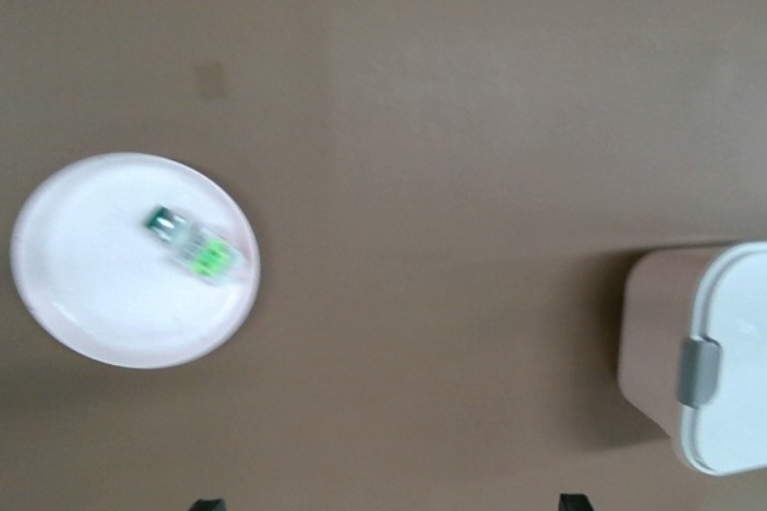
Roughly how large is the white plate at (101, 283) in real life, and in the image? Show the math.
Real size ≈ 18.4 cm
Opposite edges: (135, 153), (135, 367)
Size in pixels = 367 − 153 = 214 px
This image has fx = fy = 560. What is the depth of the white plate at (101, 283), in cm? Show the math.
Distance from the camera = focal length × real size / size in pixels = 560 × 18.4 / 214 = 48.1 cm
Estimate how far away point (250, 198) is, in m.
0.502
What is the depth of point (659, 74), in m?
0.607
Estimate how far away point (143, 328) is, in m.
0.491
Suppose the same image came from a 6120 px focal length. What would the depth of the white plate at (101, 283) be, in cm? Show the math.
Distance from the camera = focal length × real size / size in pixels = 6120 × 18.4 / 214 = 526.2 cm
